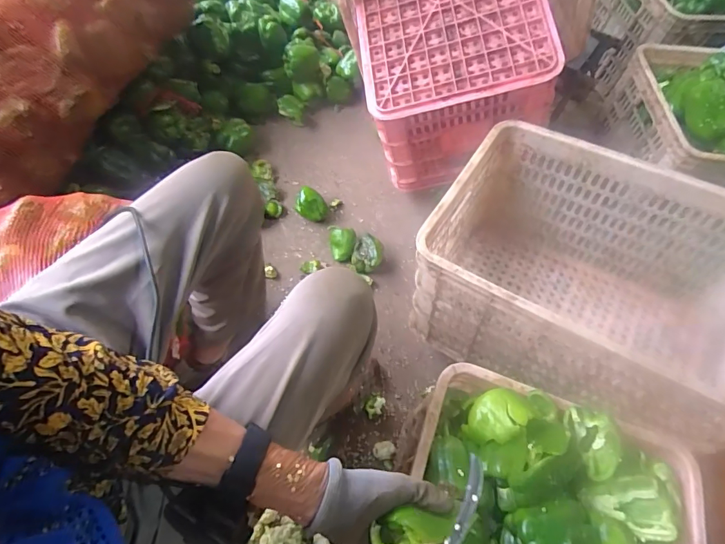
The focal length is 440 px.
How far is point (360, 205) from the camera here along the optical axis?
1.190m

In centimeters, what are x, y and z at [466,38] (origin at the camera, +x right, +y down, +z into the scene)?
(20.2, -45.4, 86.8)

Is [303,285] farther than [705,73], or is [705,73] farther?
[705,73]

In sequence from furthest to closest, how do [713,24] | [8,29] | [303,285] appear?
[713,24] > [8,29] > [303,285]

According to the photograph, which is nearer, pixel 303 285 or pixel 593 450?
pixel 303 285

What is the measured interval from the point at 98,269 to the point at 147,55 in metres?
0.660

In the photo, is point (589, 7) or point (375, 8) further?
point (589, 7)

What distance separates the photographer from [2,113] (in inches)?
30.55

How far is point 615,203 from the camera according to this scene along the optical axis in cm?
85.0

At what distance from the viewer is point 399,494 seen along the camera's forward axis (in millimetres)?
403

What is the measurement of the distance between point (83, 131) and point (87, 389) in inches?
31.27

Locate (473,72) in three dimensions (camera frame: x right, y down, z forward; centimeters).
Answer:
(20.7, -37.2, 83.0)

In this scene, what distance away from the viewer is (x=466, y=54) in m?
0.851

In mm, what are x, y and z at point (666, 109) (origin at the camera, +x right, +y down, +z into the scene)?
(693, -370, 1026)

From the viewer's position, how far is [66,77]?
2.698ft

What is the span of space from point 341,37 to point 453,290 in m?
1.123

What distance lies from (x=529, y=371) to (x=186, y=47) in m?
1.207

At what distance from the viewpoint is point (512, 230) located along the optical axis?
3.447ft

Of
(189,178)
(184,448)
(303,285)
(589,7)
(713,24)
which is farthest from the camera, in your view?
(713,24)

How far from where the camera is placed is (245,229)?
1.909ft

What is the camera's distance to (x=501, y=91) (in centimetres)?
81.7

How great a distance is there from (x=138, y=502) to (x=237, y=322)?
1.563 ft

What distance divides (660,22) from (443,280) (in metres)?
1.198
